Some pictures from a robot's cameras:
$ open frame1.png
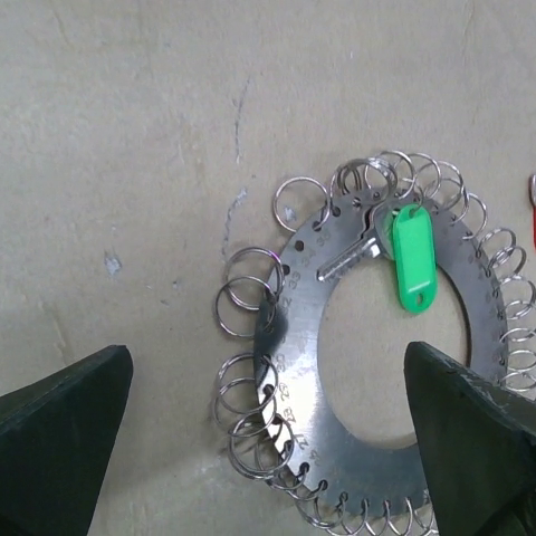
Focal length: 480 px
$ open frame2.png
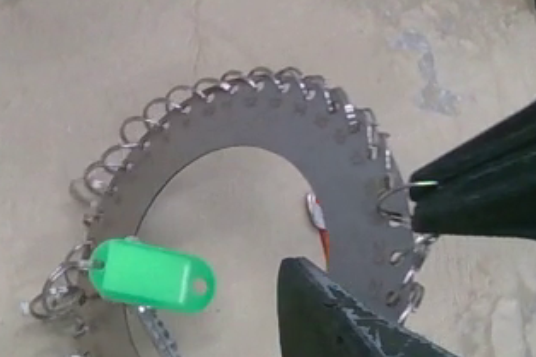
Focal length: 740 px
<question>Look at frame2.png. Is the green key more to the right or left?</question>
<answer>Left</answer>
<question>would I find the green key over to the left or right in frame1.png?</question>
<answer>Right</answer>
